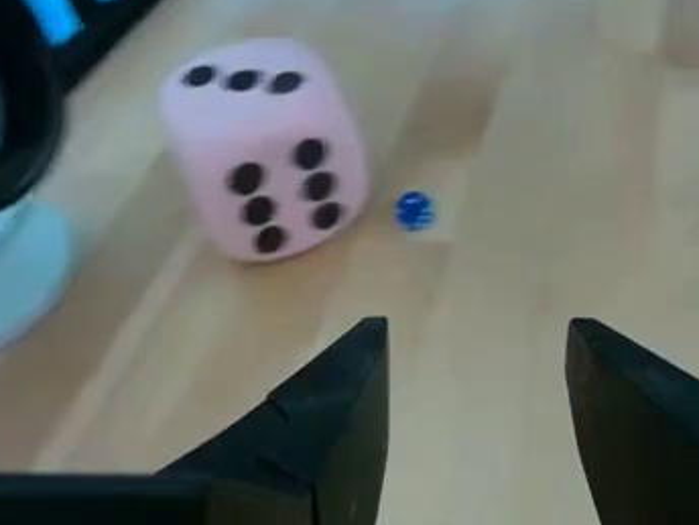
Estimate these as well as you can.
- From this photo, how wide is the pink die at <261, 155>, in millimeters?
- Probably around 77 millimeters.
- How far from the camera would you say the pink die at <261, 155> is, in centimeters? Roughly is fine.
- 28 centimeters from the camera.
